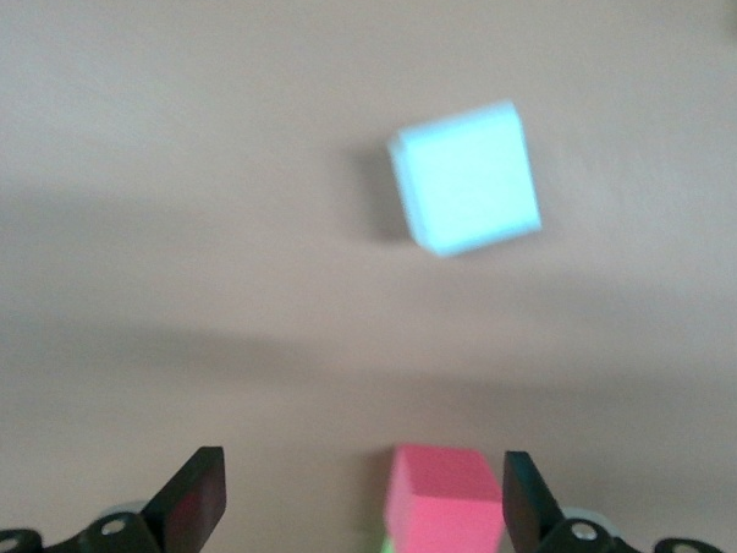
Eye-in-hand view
the pink block side relative to gripper (left/right)	right
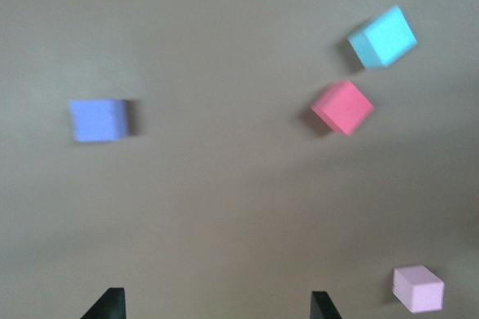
the pink foam cube near (343,107) side relative to gripper (left/right)	right
